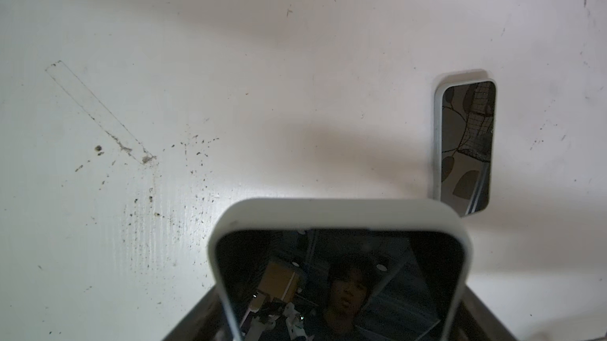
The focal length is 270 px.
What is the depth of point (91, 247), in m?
0.21
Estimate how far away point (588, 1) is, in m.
0.32
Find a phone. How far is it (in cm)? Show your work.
Location: (466, 100)
Endpoints: (463, 215), (465, 80)
Span in the image = √((465 − 463)² + (215 − 80)²) = 135 px
Real span ≈ 14.7 cm
Depth = focal length × real span ÷ span in the image = 270 × 14.7 ÷ 135 = 29.4 cm
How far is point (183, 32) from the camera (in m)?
0.20
